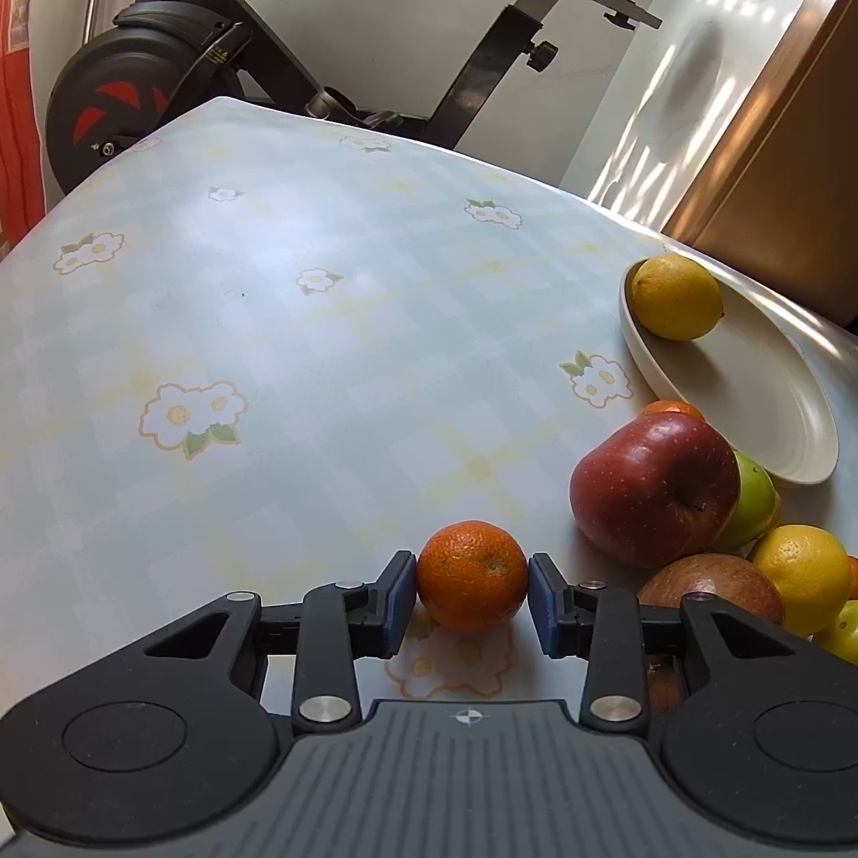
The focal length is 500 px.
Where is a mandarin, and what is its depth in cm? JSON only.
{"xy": [471, 576], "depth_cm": 14.1}
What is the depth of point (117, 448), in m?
0.159
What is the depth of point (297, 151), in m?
0.324
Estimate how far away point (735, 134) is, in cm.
40.1
